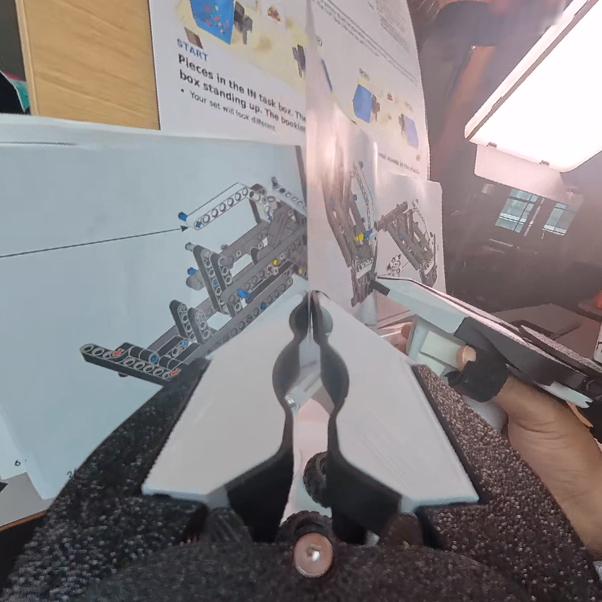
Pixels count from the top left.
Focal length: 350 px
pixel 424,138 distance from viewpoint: 363 mm
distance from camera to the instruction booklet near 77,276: 141 mm
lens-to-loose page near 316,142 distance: 175 mm
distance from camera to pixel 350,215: 223 mm
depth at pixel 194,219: 173 mm
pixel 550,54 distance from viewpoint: 429 mm
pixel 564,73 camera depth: 448 mm
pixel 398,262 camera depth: 308 mm
